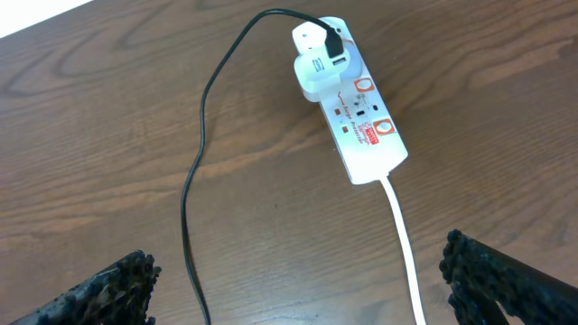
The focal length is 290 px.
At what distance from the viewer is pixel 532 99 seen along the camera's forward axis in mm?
319

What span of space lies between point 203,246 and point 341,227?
0.159 metres

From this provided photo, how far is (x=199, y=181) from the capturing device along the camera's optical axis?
0.358m

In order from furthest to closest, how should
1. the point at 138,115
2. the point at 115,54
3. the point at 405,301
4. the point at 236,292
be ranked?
the point at 115,54, the point at 138,115, the point at 236,292, the point at 405,301

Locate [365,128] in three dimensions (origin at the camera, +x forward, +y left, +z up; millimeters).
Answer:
(316, -85, 35)

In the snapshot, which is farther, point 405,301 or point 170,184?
point 170,184

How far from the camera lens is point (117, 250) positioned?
1.157 ft

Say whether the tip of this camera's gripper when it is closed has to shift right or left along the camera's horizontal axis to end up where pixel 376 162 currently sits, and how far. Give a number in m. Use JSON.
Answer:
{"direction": "right", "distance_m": 0.094}

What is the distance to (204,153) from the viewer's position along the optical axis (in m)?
0.366

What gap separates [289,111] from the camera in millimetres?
362

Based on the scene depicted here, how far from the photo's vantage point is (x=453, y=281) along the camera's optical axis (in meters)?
0.087

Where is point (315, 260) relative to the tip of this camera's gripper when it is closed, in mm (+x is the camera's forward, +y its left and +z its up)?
(219, -32, -72)

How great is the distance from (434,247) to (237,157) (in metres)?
0.238

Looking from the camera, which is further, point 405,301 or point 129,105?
point 129,105

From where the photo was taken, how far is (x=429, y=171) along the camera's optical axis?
0.318 meters

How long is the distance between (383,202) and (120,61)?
409 millimetres

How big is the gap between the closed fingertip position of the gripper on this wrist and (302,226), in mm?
234

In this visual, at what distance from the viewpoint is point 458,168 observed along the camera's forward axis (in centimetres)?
31.4

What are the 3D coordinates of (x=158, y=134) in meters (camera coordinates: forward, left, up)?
(0.383, 0.168, 0.035)

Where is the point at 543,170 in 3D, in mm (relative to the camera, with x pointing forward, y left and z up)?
(299, -265, -9)

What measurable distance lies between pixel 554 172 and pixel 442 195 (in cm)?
11.3

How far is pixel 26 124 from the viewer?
42.4cm

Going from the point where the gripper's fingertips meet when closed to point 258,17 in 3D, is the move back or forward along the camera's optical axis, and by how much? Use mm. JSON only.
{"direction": "forward", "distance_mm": 166}

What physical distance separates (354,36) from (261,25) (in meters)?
0.126

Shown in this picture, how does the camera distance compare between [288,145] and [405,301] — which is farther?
[288,145]

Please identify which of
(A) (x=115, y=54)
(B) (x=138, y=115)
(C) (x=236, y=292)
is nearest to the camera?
(C) (x=236, y=292)

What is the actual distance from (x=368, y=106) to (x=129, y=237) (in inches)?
12.66
